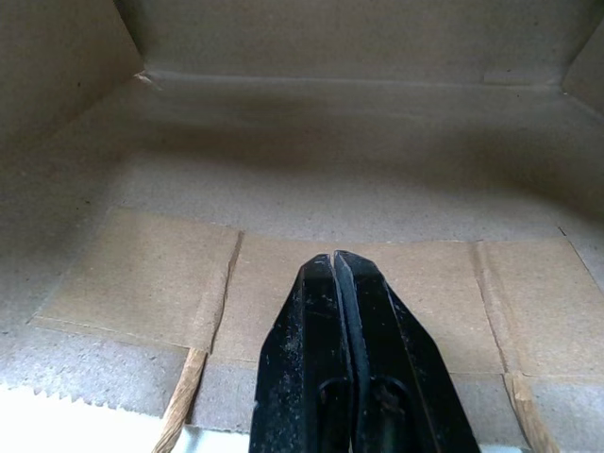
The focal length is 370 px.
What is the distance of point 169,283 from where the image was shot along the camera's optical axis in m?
0.131

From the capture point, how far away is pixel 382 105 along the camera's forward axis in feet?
0.770

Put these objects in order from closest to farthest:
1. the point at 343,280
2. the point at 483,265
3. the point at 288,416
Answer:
the point at 288,416, the point at 343,280, the point at 483,265

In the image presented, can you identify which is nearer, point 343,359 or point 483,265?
point 343,359

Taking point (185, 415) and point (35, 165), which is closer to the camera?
point (185, 415)

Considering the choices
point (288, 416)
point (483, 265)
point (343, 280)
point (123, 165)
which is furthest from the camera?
point (123, 165)

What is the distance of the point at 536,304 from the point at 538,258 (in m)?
0.024

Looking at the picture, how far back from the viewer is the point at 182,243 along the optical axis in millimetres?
148

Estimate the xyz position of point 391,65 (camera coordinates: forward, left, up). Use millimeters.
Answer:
(244, -62, 105)

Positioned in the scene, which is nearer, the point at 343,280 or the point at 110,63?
the point at 343,280

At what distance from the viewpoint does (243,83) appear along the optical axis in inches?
10.21

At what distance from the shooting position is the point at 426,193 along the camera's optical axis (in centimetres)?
17.2

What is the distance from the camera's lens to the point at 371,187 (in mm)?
178

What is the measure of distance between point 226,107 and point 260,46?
4.6cm

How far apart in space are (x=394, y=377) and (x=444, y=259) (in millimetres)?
91

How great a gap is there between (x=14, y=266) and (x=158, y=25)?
17.9cm

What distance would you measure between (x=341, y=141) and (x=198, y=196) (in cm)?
8.7

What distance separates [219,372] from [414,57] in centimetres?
22.3

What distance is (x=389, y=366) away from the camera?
0.061 metres

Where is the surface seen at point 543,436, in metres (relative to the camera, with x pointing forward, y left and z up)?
(0.091, -0.060, -0.052)

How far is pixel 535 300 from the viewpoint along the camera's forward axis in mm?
122

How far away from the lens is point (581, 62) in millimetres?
224

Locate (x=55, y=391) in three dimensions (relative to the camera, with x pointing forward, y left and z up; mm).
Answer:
(102, 67, -46)
